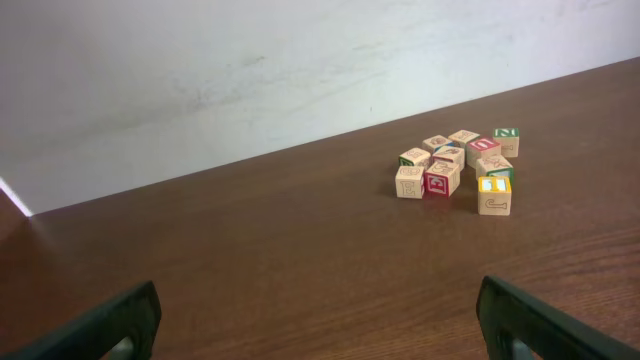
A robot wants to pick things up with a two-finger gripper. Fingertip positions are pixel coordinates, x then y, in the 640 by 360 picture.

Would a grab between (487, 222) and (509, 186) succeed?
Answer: Yes

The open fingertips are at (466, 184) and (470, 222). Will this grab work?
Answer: No

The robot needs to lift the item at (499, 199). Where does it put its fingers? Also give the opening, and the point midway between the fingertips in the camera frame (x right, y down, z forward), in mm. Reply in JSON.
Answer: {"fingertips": [[467, 201], [520, 203]], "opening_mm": 52, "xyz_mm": [189, 23, 354]}

